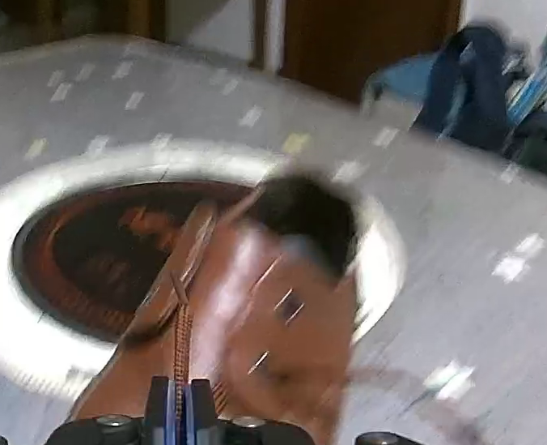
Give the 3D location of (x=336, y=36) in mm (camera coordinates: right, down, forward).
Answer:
(306, -851, 2690)

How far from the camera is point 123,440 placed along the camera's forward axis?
9.7 centimetres

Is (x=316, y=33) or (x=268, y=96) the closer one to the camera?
(x=268, y=96)

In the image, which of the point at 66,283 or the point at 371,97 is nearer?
the point at 66,283

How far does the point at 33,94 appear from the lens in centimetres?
68.4

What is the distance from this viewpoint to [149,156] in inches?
21.16

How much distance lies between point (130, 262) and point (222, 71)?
0.467 meters

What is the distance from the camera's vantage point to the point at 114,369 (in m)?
0.224

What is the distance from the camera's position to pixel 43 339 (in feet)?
1.031

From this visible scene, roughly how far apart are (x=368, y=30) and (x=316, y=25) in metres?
0.238

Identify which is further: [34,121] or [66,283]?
[34,121]

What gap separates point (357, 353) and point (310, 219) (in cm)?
7.9

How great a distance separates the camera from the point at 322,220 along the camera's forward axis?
0.326 metres

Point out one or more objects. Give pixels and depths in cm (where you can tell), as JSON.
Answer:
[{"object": "brown lace", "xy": [182, 333]}, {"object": "shoe", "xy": [258, 316], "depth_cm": 22.6}]

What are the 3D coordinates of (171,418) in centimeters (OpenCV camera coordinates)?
(-1.8, 3.6, 10.6)

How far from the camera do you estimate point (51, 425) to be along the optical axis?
25.9 cm

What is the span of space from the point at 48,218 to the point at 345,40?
7.916 feet

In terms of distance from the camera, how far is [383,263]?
41.4cm
